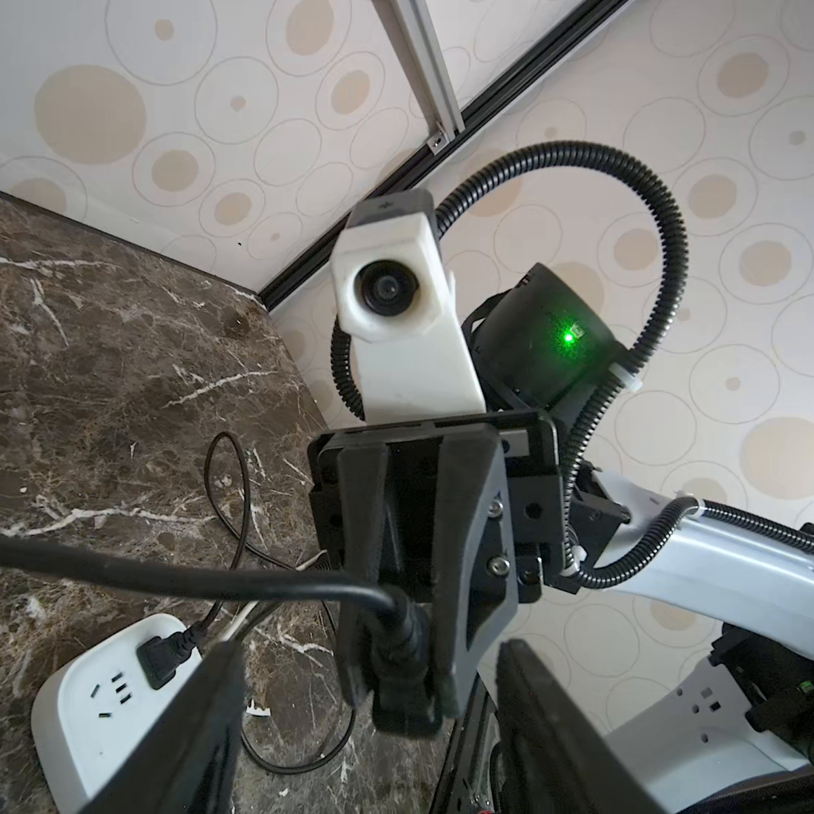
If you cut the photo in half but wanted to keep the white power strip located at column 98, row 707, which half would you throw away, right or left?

Right

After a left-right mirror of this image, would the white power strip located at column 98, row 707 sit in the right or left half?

Right

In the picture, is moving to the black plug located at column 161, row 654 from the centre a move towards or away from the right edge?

Away from

